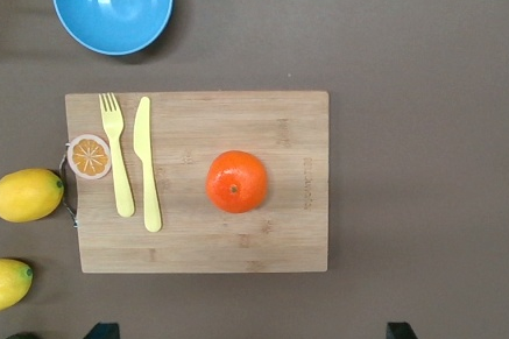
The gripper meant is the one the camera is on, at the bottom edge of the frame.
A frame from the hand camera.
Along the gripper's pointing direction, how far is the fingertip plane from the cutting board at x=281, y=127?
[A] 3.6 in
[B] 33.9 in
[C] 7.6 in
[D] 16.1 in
[D] 16.1 in

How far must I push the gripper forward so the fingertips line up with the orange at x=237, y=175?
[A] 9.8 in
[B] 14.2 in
[B] 14.2 in

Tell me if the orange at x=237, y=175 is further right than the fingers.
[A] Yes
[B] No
[B] No

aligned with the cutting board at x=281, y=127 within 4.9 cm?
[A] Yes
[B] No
[B] No

